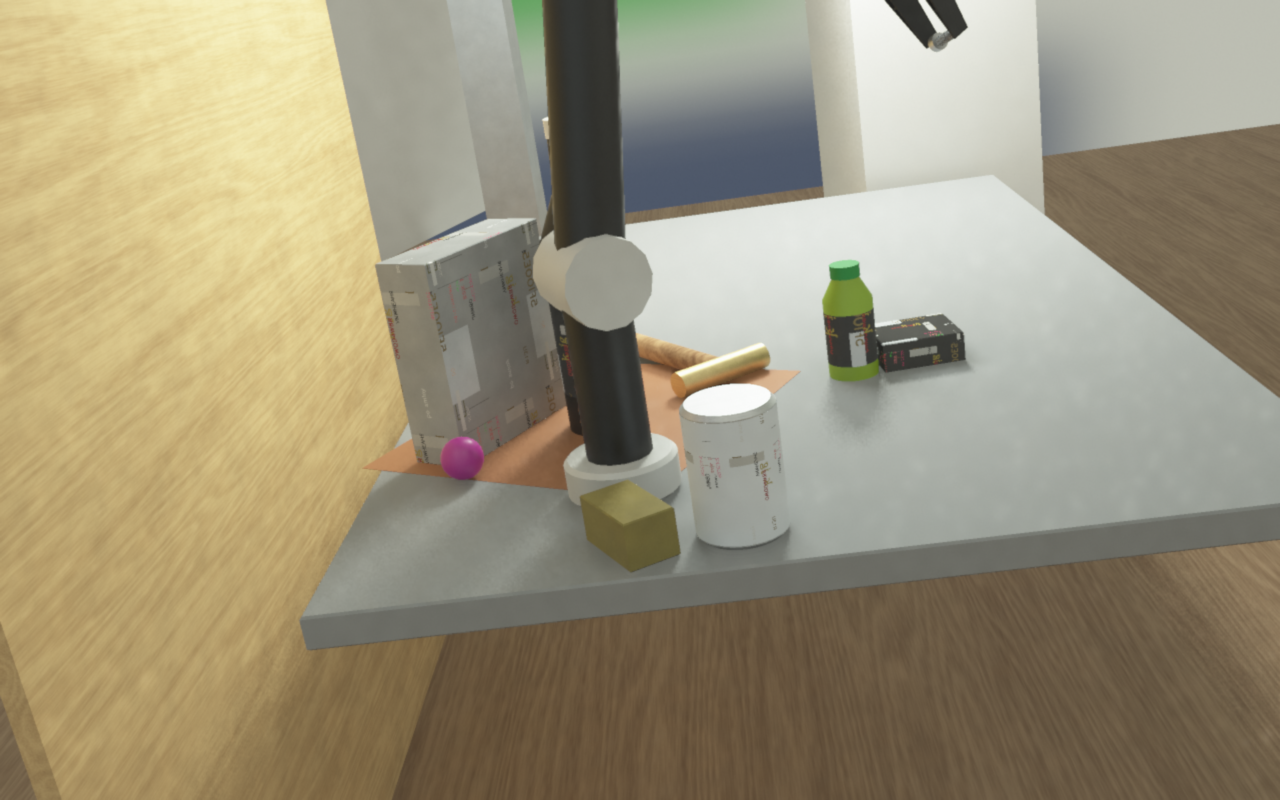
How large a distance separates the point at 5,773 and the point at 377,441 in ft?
2.694

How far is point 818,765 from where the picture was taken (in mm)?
1845

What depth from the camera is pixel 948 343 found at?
1.318 meters

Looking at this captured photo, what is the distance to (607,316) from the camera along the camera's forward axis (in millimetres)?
1044

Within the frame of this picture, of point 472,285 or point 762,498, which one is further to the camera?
point 472,285

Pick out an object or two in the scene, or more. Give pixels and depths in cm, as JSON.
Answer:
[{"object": "hammer", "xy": [702, 364], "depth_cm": 134.7}, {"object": "box", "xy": [918, 342], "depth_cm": 131.5}]

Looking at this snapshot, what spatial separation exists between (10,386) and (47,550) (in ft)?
0.449

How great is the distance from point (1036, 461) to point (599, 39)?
19.10 inches

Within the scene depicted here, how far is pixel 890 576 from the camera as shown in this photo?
0.971m

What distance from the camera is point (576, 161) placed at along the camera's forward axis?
40.14 inches

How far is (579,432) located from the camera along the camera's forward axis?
1.278 metres

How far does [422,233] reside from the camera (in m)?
5.801

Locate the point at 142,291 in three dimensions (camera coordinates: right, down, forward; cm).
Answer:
(-49.4, -10.8, 130.6)

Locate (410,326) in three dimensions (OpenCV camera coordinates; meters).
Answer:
(-0.212, -0.068, 1.212)

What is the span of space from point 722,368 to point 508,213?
3098 mm

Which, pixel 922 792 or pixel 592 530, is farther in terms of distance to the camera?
pixel 922 792

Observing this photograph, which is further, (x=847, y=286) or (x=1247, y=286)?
(x=1247, y=286)

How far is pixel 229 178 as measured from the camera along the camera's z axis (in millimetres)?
1581
